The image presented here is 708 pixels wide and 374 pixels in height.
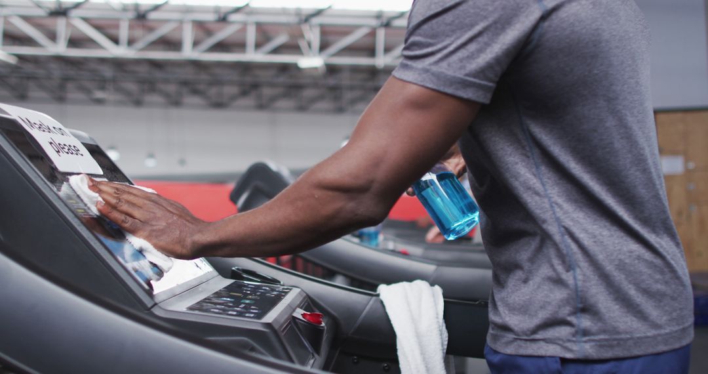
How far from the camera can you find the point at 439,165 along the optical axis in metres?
1.14

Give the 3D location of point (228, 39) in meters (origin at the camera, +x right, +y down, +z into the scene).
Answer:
(-3.00, -3.52, 12.76)

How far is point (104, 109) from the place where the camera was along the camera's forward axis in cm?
1526

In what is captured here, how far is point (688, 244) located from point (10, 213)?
712 cm

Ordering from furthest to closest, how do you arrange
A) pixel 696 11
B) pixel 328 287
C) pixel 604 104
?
1. pixel 696 11
2. pixel 328 287
3. pixel 604 104

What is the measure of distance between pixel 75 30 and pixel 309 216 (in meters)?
13.2

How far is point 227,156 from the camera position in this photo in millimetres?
15023

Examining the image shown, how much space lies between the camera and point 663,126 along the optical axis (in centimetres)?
626

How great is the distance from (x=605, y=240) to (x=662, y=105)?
619cm

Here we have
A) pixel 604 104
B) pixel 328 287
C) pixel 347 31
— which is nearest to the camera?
pixel 604 104

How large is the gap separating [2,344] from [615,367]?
0.63 metres

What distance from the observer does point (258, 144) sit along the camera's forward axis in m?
15.3

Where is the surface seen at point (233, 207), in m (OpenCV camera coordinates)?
(-0.88, 0.15, 3.90)

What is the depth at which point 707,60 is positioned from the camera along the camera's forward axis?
18.4 feet

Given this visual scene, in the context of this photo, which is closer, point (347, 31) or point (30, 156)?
point (30, 156)

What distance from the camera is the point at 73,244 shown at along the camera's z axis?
2.17ft

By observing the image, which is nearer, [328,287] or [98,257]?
[98,257]

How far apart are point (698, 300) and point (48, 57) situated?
15.6 meters

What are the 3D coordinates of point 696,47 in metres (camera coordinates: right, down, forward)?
(3.54, -1.44, 5.52)

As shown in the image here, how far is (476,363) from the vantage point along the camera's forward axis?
1150mm

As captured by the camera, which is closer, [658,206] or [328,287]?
[658,206]

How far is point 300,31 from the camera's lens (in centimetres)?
1088

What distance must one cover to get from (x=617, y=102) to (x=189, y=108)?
1576cm
